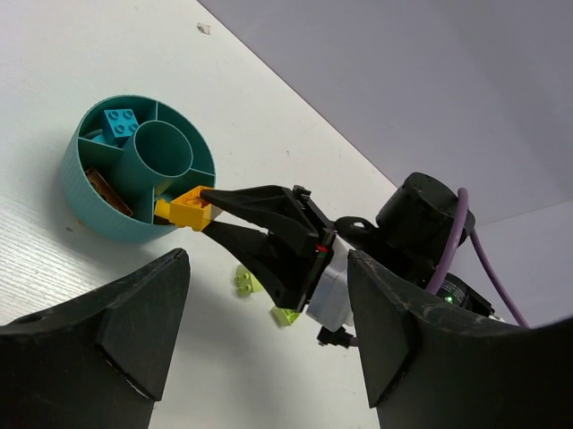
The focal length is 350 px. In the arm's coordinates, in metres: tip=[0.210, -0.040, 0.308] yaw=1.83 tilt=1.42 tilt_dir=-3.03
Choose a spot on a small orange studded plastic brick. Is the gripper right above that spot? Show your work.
Small orange studded plastic brick: pixel (186, 209)
Going straight down, the gripper lands at: (65, 336)
Offset right in the image ≈ 0.032 m
Offset up in the image ≈ 0.093 m
Image right, in the arm's axes = (cos(yaw), sin(yaw)) = (cos(1.83), sin(1.83)) = (-0.256, 0.967)
Image up, in the arm's axes = (-sin(yaw), cos(yaw)) = (-0.967, -0.256)
Move = offset right × image right + offset up × image up = 0.032 × (-0.256, 0.967) + 0.093 × (-0.967, -0.256) = (-0.098, 0.007) m
Goal = tip + move = (0.210, -0.040) + (-0.098, 0.007) = (0.112, -0.033) m
Length of the move = √((-0.098)² + 0.007²) = 0.098 m
Lined up (within 0.02 m)? 0.098 ≥ 0.02, so no
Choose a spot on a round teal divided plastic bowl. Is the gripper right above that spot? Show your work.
Round teal divided plastic bowl: pixel (89, 192)
Going straight down, the gripper lands at: (65, 336)
Offset right in the image ≈ -0.032 m, ignoring height (the point only appears right of the landing spot because of the viewpoint)
Offset up in the image ≈ 0.112 m
Image right, in the arm's axes = (cos(yaw), sin(yaw)) = (cos(1.83), sin(1.83)) = (-0.256, 0.967)
Image up, in the arm's axes = (-sin(yaw), cos(yaw)) = (-0.967, -0.256)
Move = offset right × image right + offset up × image up = -0.032 × (-0.256, 0.967) + 0.112 × (-0.967, -0.256) = (-0.100, -0.060) m
Goal = tip + move = (0.210, -0.040) + (-0.100, -0.060) = (0.110, -0.100) m
Length of the move = √((-0.100)² + (-0.060)²) = 0.117 m
Lined up (within 0.02 m)? 0.117 ≥ 0.02, so no
